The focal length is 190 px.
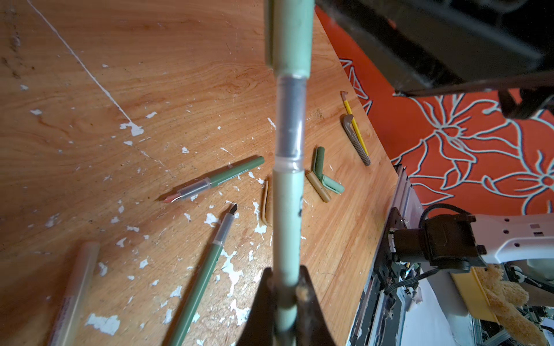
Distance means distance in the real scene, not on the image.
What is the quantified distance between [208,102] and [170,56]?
0.059 meters

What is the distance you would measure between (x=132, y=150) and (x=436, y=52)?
0.707ft

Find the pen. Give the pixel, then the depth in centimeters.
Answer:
[287, 209], 6.3 centimeters

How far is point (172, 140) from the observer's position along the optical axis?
197mm

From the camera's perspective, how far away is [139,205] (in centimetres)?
16.5

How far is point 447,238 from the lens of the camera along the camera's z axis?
13.29 inches

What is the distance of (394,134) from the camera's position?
0.634 m

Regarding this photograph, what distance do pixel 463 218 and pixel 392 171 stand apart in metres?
0.245

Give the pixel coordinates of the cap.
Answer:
(289, 29)

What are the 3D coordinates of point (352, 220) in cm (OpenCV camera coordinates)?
(13.4, 9.5, 36.6)

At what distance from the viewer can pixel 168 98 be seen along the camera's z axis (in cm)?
20.7

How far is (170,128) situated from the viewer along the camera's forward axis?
199 millimetres

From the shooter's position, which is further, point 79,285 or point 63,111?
point 63,111

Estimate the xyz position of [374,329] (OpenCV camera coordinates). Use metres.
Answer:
(0.153, 0.251, 0.320)

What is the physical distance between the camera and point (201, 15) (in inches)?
10.61

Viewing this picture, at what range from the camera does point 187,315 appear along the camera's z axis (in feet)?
0.521

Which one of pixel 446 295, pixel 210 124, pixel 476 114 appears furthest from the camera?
pixel 446 295

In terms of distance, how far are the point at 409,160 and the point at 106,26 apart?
751mm

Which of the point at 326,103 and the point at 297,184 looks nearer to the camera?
the point at 297,184
